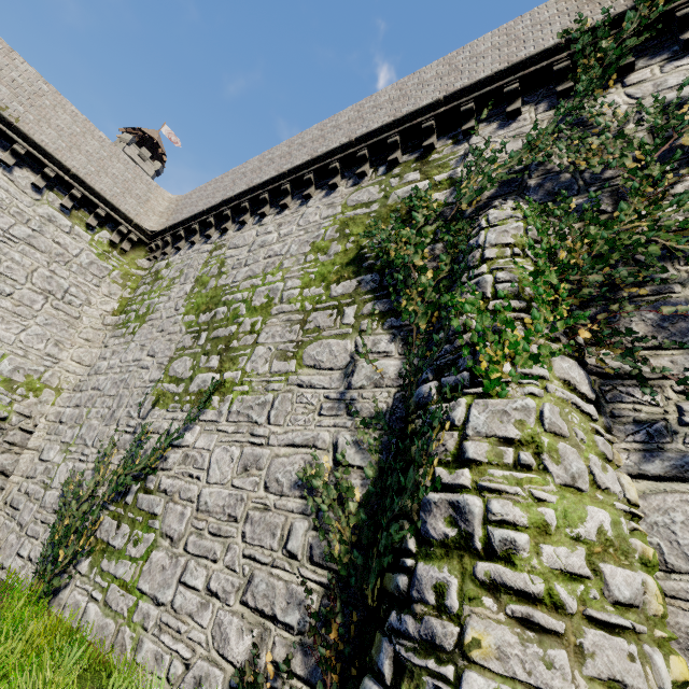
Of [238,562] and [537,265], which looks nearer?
[537,265]

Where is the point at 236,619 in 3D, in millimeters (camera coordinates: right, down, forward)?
(-1654, 4204, 5266)

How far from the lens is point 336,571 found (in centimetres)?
489

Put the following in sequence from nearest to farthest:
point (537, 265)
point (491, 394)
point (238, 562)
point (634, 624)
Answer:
point (634, 624)
point (491, 394)
point (537, 265)
point (238, 562)

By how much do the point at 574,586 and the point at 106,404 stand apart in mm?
12554

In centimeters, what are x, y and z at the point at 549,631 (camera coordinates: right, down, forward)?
(168, 235, 282)

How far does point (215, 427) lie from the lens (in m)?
7.76

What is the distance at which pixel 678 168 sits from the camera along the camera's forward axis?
17.5 feet

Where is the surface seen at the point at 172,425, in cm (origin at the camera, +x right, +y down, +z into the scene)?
(-430, 203, 862)

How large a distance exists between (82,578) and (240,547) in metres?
4.52

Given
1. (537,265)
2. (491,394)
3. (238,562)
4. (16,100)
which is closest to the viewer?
(491,394)

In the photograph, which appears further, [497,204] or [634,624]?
[497,204]

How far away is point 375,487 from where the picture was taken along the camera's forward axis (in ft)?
16.9

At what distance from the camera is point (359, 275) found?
26.0 feet

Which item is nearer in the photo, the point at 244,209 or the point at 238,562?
the point at 238,562

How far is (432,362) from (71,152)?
17071 mm

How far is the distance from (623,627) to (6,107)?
20.3 meters

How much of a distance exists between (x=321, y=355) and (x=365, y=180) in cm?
576

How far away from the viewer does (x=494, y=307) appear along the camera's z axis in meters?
4.59

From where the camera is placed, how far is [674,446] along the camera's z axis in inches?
148

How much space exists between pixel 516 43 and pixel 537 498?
35.2 ft

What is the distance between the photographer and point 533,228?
5.62m

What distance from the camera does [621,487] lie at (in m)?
3.62
